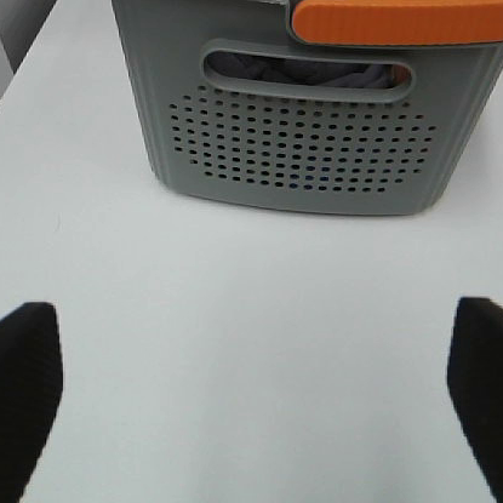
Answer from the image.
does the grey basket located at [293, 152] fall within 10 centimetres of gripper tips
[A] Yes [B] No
B
